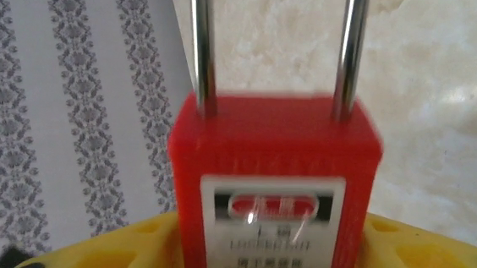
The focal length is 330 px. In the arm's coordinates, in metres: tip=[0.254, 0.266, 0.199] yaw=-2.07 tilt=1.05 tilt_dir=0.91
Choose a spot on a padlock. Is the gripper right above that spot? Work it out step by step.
Padlock: at (274, 170)
Spot straight below the gripper: right of the image
Gap right in the image ~ 0.019 m, ignoring height (the point only appears left of the landing spot because of the viewpoint)
Gap up in the image ~ 0.030 m
Image right, in the arm's axes = (cos(yaw), sin(yaw)) = (cos(-2.07), sin(-2.07)) = (-0.479, -0.878)
Image up, in the arm's axes = (-sin(yaw), cos(yaw)) = (0.878, -0.479)
Move = gap right * image right + gap up * image up = 0.019 * (-0.479, -0.878) + 0.030 * (0.878, -0.479) = (0.017, -0.031) m
Target = tip + move = (0.254, 0.266) + (0.017, -0.031) = (0.271, 0.235) m
Length of the move = sqrt(0.017**2 + (-0.031)**2) = 0.035 m
Lined up (within 0.02 m)? 0.035 >= 0.02, so no
